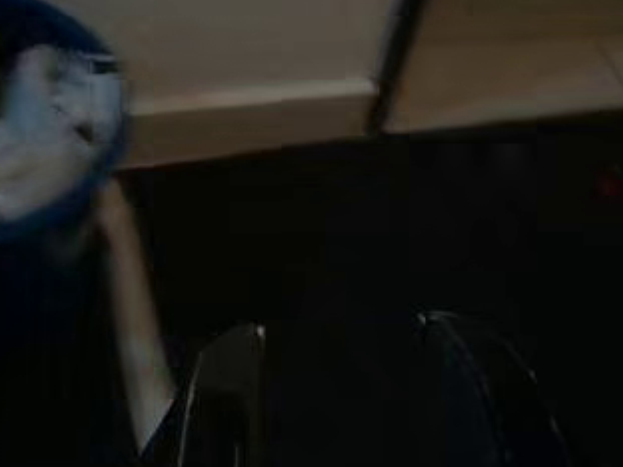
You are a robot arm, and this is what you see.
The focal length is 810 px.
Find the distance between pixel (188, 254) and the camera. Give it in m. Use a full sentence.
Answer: The distance between the lens and pixel (188, 254) is 0.901 metres.
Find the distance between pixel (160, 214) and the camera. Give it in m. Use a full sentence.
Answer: The distance between the lens and pixel (160, 214) is 0.926 metres.
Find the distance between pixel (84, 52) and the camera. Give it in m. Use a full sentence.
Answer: The distance between the lens and pixel (84, 52) is 0.707 metres.
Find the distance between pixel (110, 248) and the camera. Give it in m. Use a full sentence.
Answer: The distance between the lens and pixel (110, 248) is 0.888 metres.
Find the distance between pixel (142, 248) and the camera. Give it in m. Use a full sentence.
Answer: The distance between the lens and pixel (142, 248) is 0.895 metres.
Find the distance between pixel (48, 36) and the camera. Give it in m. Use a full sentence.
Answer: The distance between the lens and pixel (48, 36) is 0.721 metres.
